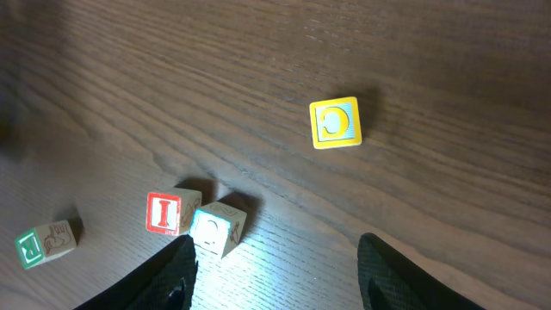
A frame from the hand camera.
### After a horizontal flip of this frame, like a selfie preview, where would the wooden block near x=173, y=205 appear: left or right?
right

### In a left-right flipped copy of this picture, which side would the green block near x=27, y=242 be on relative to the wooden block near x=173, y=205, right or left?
right

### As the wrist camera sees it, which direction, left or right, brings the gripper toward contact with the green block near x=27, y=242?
left

